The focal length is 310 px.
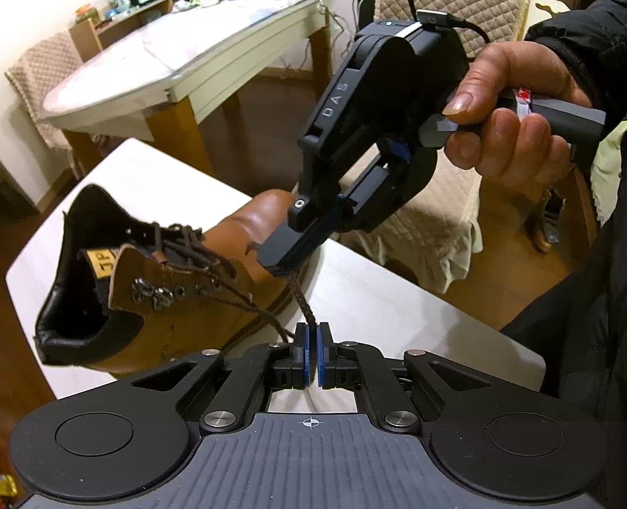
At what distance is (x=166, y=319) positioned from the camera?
0.188 meters

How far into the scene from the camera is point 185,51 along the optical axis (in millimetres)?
564

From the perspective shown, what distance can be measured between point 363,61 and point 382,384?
13.3 centimetres

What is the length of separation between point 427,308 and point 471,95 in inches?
9.02

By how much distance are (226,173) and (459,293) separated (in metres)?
1.119

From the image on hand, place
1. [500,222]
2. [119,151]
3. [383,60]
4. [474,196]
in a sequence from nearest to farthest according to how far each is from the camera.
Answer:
[383,60]
[119,151]
[474,196]
[500,222]

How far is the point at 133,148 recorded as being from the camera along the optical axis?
49.0cm

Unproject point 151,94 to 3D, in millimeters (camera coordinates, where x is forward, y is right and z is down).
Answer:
(494, -324, -322)

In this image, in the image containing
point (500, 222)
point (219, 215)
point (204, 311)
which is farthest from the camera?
point (500, 222)

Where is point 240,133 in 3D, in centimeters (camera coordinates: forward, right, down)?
(152.1, -38.6, -64.6)

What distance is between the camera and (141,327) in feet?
0.555

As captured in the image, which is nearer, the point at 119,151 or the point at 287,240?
the point at 287,240

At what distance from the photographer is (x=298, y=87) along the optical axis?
173.1cm

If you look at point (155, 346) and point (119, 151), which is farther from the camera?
point (119, 151)

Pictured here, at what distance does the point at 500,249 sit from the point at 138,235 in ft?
4.063

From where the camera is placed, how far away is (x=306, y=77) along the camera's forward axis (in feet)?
5.606

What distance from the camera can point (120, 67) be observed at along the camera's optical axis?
0.581 m

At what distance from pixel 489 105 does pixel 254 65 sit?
80.5 centimetres

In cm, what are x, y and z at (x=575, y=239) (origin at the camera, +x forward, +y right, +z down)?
(107.0, 125.4, -6.9)

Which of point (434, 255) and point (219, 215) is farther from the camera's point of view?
point (434, 255)

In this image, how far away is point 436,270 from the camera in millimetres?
793

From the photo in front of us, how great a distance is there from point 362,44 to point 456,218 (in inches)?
24.29

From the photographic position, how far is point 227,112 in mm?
1644
